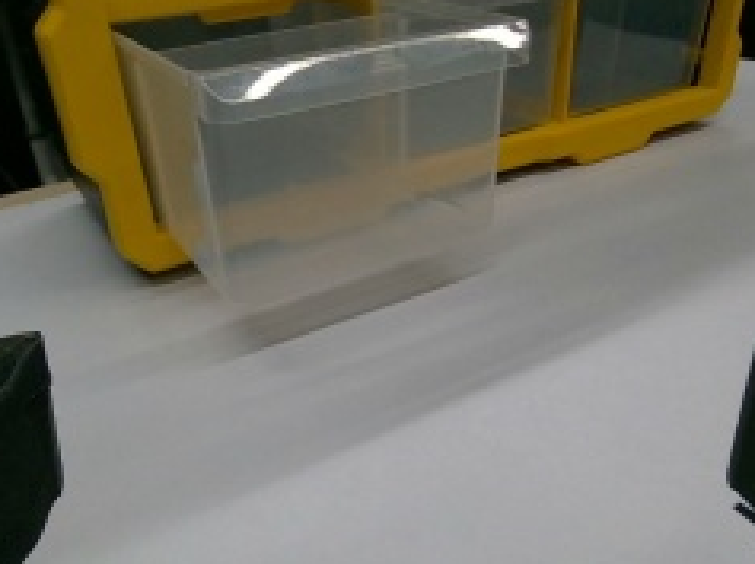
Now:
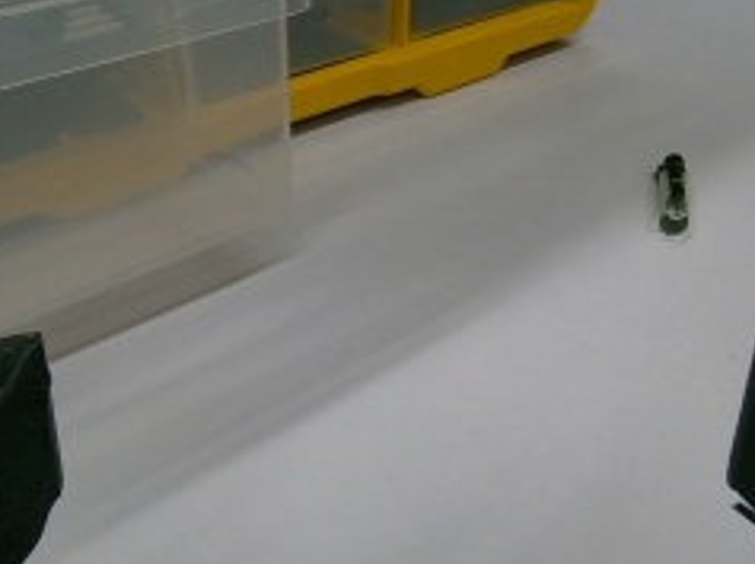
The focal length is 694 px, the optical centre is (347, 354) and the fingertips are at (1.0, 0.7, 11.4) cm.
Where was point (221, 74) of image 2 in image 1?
[437, 125]
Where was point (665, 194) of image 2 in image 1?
out of view
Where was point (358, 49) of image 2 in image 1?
[523, 123]
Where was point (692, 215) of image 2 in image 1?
out of view
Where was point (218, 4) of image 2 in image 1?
[467, 56]
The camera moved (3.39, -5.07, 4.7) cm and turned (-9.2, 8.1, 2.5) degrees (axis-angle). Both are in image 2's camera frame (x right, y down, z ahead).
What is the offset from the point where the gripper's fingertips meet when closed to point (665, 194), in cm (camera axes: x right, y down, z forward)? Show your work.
Same point in image 1: out of view, so can't triangulate
Depth by eye ≈ 27.0 cm
Right of the camera = (x - centre x) · depth / focal length = (665 - 347) · 27.0 / 694 = 12.4 cm
Down from the camera = (y - centre y) · depth / focal length = (194 - 354) · 27.0 / 694 = -6.2 cm
Offset = (right, down, depth) - fingertips = (12.4, -6.2, 27.0) - (1.0, 0.7, 11.4) = (11.4, -6.9, 15.6) cm
Between the fingers? no
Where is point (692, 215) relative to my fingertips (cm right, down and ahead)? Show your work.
Same point in image 1: out of view, so can't triangulate
Depth by eye ≈ 26.7 cm
Right of the camera = (x - centre x) · depth / focal length = (692 - 347) · 26.7 / 694 = 13.3 cm
Down from the camera = (y - centre y) · depth / focal length = (215 - 354) · 26.7 / 694 = -5.3 cm
Offset = (right, down, depth) - fingertips = (13.3, -5.3, 26.7) - (1.0, 0.7, 11.4) = (12.3, -6.0, 15.3) cm
Between the fingers? no
